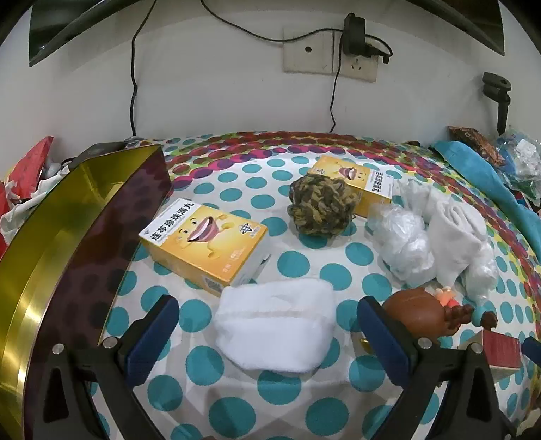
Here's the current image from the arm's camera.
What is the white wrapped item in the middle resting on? The dotted tablecloth.
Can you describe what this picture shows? A gripper's dark fingertips reach over a table with a dotted cloth, where a white wrapped item, small yellow-orange boxes, crumpled white plastic and other small items lie near a large container with a yellow inside.
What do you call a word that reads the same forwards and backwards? A palindrome.
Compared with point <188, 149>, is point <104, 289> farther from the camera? nope
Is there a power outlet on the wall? Yes, there is.
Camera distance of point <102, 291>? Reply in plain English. The estimated depth of point <102, 291> from the camera is 4.7 inches.
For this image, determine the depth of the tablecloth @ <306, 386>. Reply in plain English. The depth of the tablecloth @ <306, 386> is 3.7 inches.
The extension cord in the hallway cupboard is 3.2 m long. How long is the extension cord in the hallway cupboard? The extension cord is 3.2 m long.
